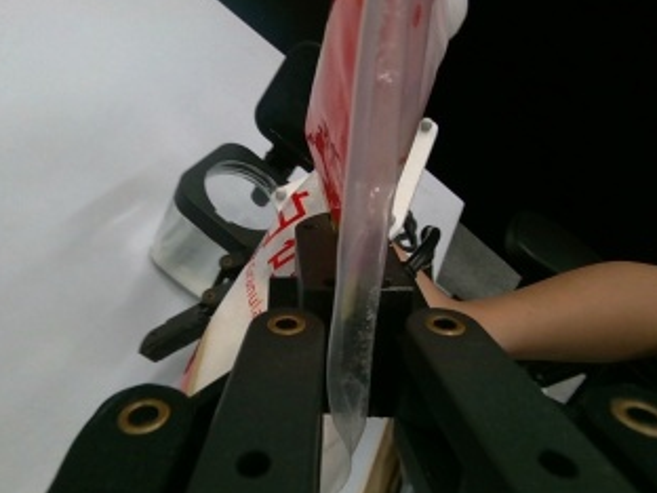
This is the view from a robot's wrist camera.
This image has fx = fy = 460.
depth of the spot at x=163, y=91:
0.418 m
camera depth of the spot at x=228, y=255:
0.266 m
the spot at x=373, y=319 distance from lens:
0.079 m
farther-by the spot at x=38, y=266 vs the spot at x=47, y=430:
0.043 m
depth reading for the spot at x=123, y=20:
0.444 m
the spot at x=264, y=344 z-depth:
0.071 m
3D distance between the spot at x=373, y=319 and the spot at x=228, y=255:
0.199 m
